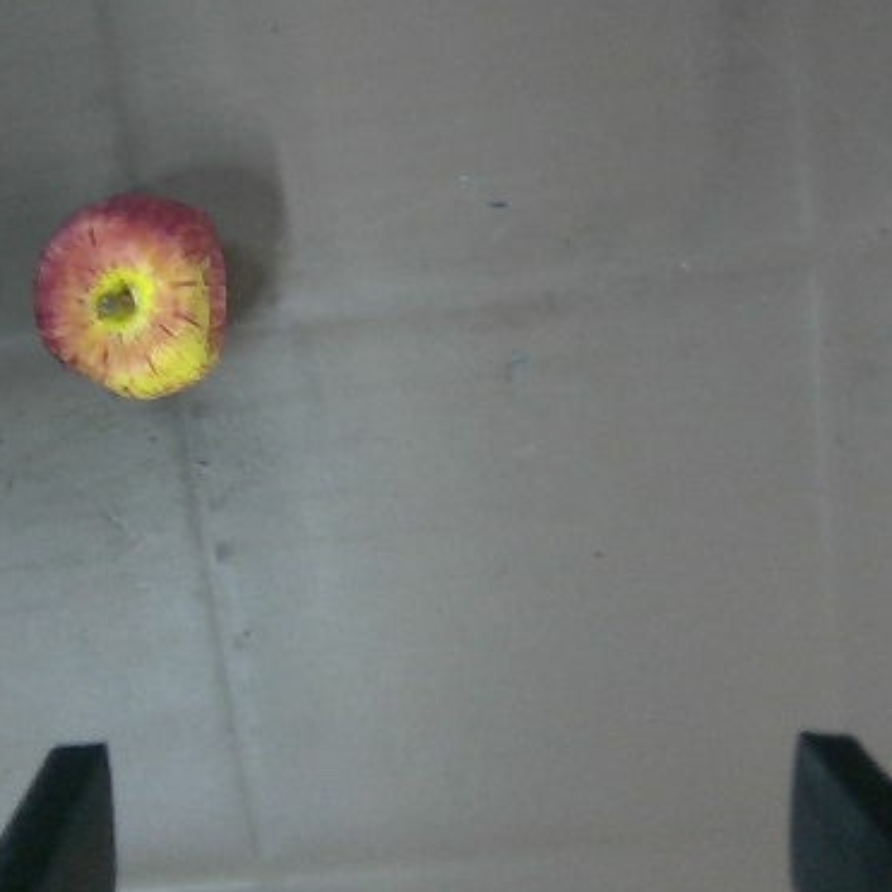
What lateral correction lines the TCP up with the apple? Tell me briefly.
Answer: Maybe 9.0 centimetres to the left.
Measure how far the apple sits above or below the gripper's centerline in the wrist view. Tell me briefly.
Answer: Roughly 6.7 centimetres up.
